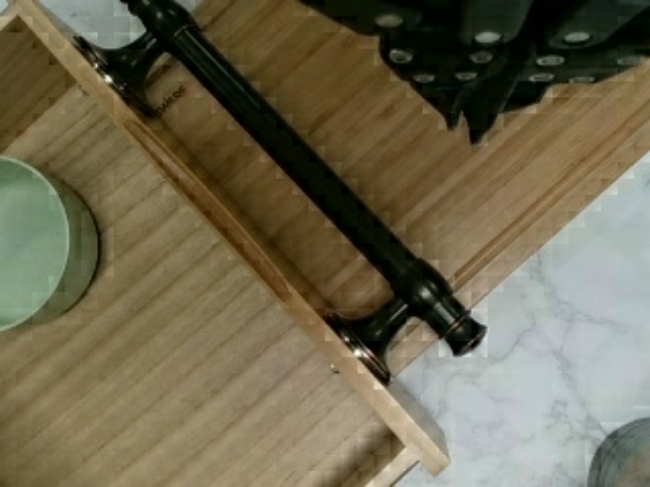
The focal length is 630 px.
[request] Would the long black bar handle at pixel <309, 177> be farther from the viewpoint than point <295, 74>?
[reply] No
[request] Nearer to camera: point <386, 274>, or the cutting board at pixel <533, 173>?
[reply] Point <386, 274> is closest.
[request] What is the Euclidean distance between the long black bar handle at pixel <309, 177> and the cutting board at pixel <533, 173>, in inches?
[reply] About 6.4 in.
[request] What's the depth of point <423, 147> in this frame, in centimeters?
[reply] It's 44.2 cm away.
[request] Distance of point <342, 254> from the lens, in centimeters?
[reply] Maybe 43.8 cm.
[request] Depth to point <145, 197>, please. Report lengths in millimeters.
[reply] Its depth is about 442 mm.
